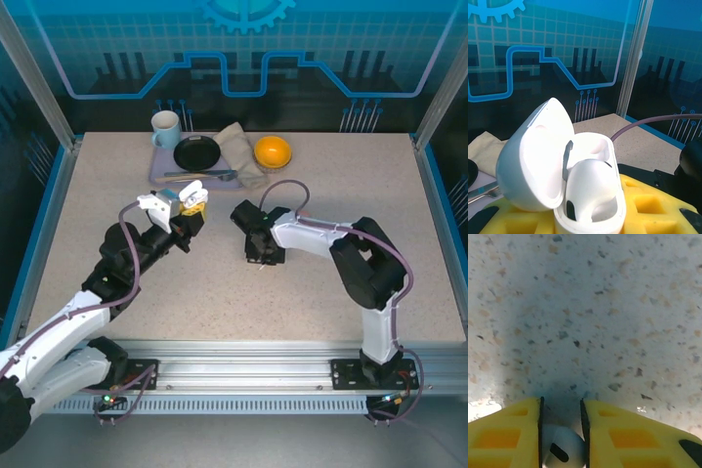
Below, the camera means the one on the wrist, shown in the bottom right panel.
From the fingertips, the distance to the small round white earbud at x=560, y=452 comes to 1.3 centimeters.
